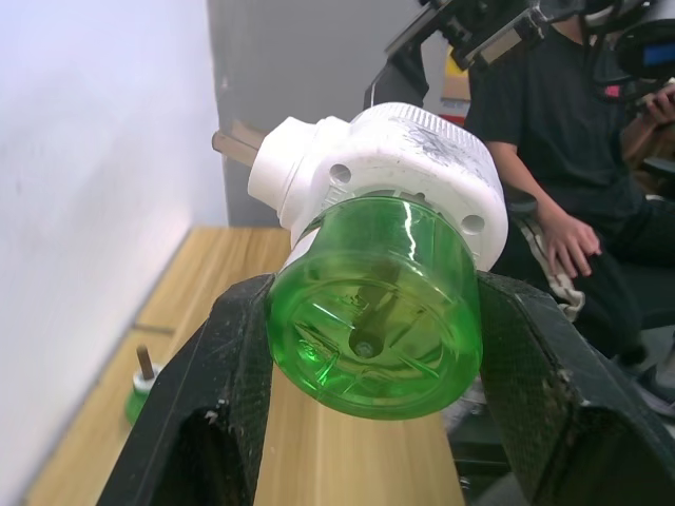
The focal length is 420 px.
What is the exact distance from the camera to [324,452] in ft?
1.027

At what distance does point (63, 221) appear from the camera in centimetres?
30.6

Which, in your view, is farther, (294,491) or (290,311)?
(294,491)

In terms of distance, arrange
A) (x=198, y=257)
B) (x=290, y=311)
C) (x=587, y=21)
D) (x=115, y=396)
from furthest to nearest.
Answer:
(x=198, y=257)
(x=115, y=396)
(x=587, y=21)
(x=290, y=311)

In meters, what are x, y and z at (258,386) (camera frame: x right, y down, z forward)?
(-0.014, 0.024, 0.074)

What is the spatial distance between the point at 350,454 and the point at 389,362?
0.257m

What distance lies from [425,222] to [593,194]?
1.000m

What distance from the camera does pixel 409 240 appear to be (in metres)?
0.083

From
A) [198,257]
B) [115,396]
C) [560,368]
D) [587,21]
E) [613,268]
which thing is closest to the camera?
[560,368]

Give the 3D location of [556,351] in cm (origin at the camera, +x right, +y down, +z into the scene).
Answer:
(3.3, 1.5, 6.3)

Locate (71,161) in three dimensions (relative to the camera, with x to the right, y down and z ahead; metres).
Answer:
(-0.199, -0.067, 0.311)

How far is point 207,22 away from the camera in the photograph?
621 mm

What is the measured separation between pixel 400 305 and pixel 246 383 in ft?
0.102

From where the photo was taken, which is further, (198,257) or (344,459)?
(198,257)

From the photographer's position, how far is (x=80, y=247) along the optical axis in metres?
0.329

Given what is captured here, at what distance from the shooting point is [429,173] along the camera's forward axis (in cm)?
9.7

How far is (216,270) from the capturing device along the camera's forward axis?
504 millimetres

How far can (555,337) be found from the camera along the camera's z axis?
0.215 feet

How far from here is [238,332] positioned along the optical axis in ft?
0.232

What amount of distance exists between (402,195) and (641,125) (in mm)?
1039

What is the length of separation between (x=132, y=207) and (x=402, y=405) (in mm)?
396

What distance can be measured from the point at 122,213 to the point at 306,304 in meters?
0.370

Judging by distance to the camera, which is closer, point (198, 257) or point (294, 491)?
point (294, 491)
